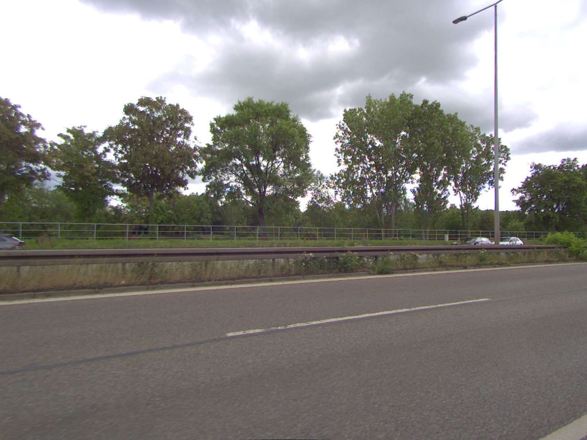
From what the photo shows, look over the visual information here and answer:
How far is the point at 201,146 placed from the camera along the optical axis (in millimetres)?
36496

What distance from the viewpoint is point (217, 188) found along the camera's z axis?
34.5m

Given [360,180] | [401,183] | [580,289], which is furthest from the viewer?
[360,180]

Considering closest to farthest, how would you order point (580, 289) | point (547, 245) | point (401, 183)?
point (580, 289) → point (547, 245) → point (401, 183)

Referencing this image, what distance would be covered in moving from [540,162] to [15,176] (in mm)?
71628

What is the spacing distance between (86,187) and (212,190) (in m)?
10.8

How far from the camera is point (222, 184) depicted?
35591 mm

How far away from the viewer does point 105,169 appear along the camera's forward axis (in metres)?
30.1

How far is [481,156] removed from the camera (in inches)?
1943

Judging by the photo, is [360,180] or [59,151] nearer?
[59,151]

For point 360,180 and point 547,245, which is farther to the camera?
point 360,180

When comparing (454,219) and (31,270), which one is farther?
(454,219)

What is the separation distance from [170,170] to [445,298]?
25.1 meters

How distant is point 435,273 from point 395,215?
123ft

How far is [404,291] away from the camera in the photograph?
784 centimetres

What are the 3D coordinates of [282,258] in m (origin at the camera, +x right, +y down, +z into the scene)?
(-0.33, 1.08, 10.47)

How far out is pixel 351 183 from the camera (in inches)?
1811

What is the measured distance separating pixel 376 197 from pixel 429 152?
8453 millimetres

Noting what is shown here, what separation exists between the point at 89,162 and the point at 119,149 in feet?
17.9

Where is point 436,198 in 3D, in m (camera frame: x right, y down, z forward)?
(18.05, -2.64, 45.95)

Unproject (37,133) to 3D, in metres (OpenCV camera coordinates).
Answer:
(-18.69, -6.07, 26.16)

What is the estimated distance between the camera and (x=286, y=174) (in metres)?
36.4

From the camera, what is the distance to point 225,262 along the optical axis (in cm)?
950
